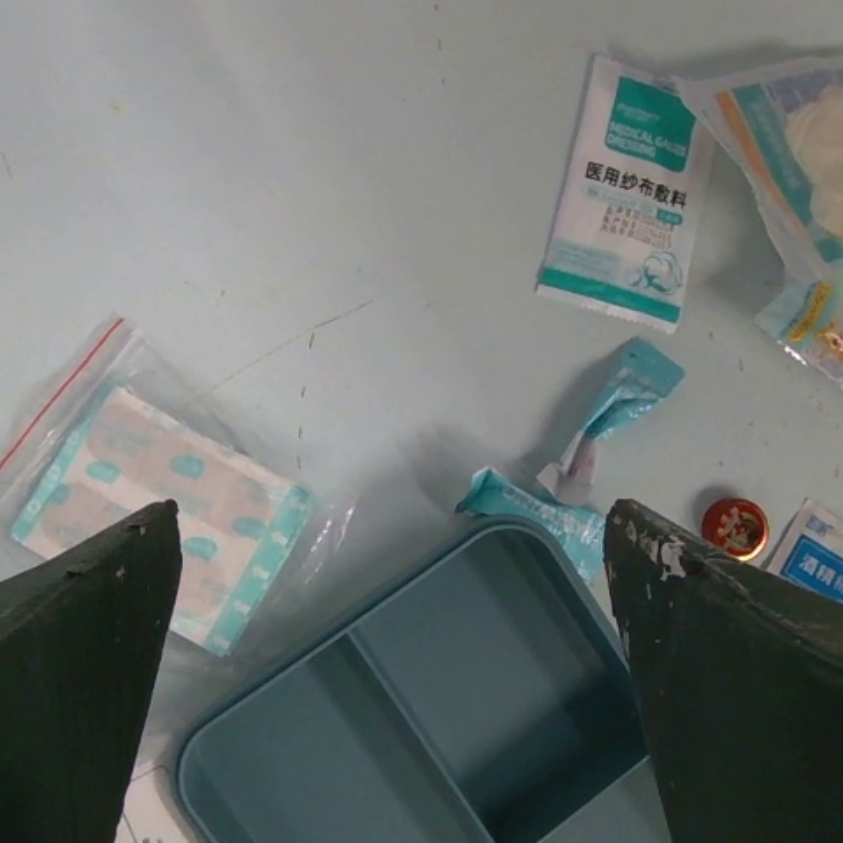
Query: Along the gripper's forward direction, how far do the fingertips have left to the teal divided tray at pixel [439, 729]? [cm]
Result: about 1.4 cm
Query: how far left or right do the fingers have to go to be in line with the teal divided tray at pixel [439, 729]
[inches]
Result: 0.7 in right
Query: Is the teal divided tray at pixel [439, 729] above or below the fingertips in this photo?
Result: below
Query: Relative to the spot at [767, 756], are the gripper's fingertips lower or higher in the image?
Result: higher
